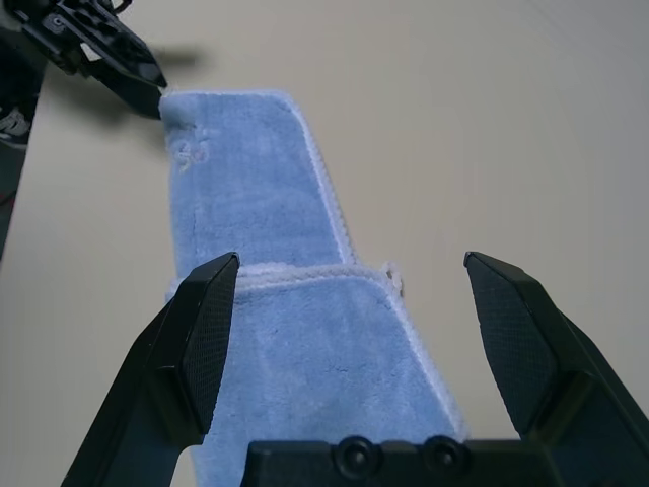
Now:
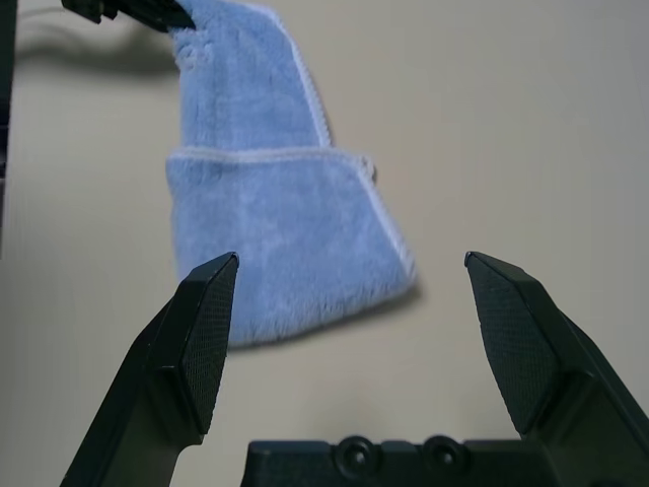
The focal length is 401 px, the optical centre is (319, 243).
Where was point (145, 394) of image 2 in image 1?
on the gripper
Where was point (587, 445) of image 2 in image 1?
on the gripper
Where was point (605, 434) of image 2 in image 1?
on the gripper
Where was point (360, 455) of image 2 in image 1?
on the gripper
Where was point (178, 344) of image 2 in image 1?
on the gripper
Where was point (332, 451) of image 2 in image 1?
on the gripper
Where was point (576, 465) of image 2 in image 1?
on the gripper
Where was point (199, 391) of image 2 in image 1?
on the gripper
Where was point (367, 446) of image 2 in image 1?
on the gripper
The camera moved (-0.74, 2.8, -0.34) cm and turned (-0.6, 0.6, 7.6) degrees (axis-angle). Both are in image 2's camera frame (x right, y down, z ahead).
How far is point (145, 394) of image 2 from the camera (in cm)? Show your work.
Match in image 1: it moves with the camera, so can't triangulate
Depth ≈ 7.5 cm
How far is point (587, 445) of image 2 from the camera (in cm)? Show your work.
Match in image 1: it moves with the camera, so can't triangulate
Depth ≈ 7.3 cm
